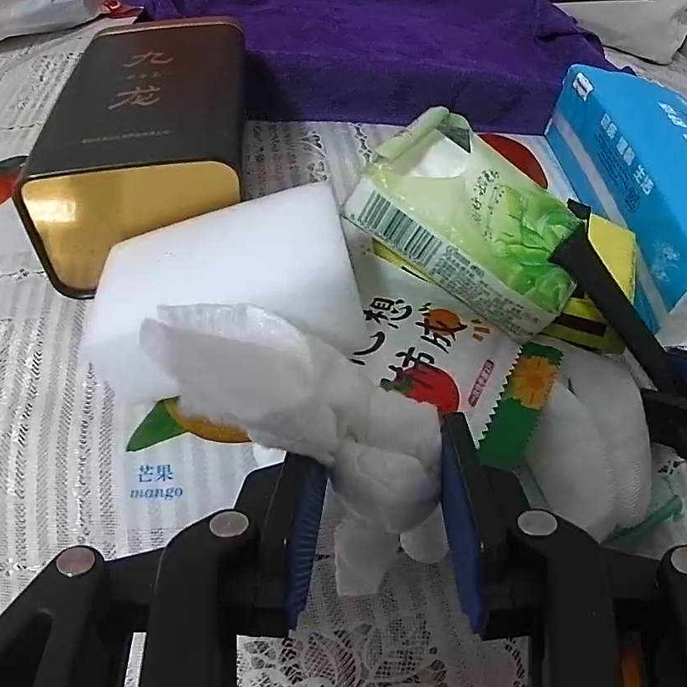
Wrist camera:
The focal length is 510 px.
1. Reading the objects left to right like words in a sentence, does the white foam block at 275,250 come before or after the green tissue pack?
before
2. If I want to set a napkin beside the white foam block at 275,250 on the side facing the green tissue pack, which side of the white foam block at 275,250 is that in the image, right or left?
right
